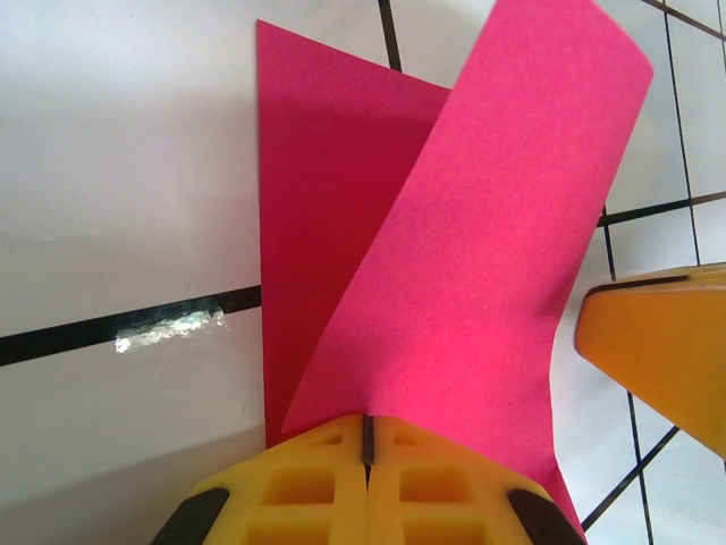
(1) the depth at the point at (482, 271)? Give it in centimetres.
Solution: Roughly 10.9cm.
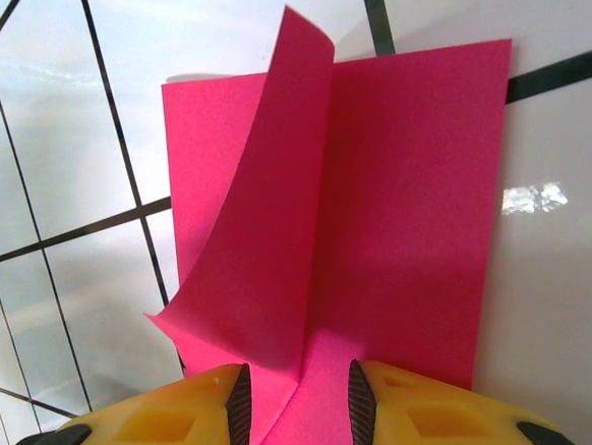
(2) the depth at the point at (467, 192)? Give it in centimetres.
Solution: Roughly 7.4cm.
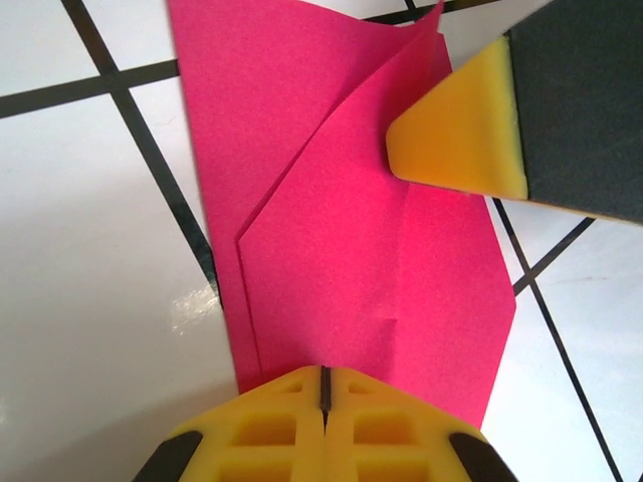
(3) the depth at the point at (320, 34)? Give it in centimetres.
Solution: Roughly 11.2cm.
